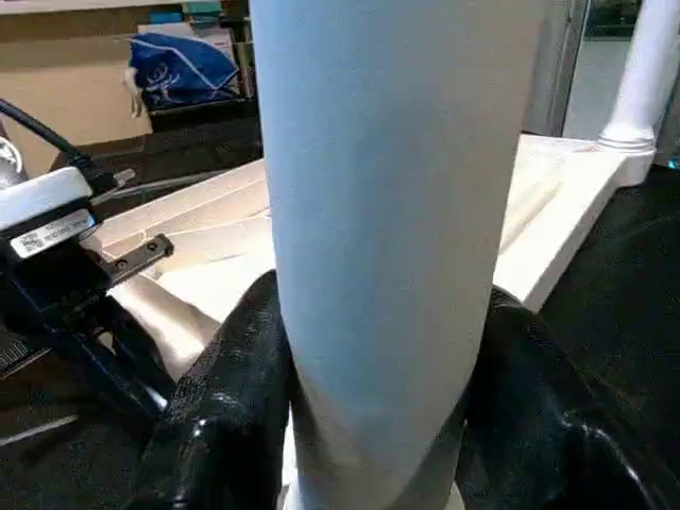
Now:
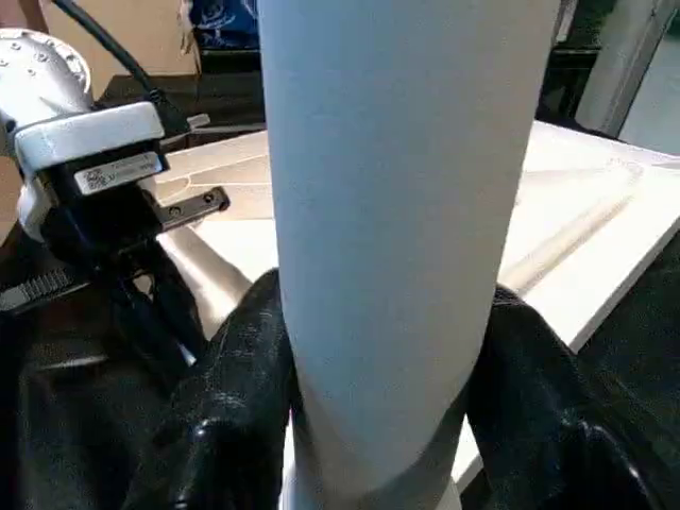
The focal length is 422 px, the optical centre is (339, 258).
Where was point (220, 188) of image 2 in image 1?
[161, 235]
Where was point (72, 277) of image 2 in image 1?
[32, 347]
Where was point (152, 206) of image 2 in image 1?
[98, 263]
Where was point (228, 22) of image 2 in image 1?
[174, 81]
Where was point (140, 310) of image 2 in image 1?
[103, 363]
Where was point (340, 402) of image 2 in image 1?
moved
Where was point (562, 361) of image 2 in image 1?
on the gripper
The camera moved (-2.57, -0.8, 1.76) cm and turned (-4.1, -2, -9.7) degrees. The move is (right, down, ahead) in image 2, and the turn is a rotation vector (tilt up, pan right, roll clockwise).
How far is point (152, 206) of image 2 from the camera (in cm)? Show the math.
Same point in image 1: (98, 263)
Lens distortion: small
With the camera's turn undone = (98, 263) rotated by (4.1, 2, 9.7) degrees = (121, 194)
Parallax in x = 121 - 152 = -31 px
Pixels from centre = 121 - 339 = -218 px
Depth = (focal length × move right - pixels from centre × move ahead) / parallax = (422 × (-2.57) - (-218) × 1.76) / (-31) = (-1084.54 - (-383.68)) / (-31) = -700.86 / (-31) = 22.6 cm
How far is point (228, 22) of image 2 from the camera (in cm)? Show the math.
Same point in image 1: (174, 81)
Lens distortion: small
With the camera's turn undone = (174, 81) rotated by (4.1, 2, 9.7) degrees = (220, 22)
Parallax in x = 220 - 228 = -8 px, too small to triangulate
Depth by eye ≈ 105.3 cm
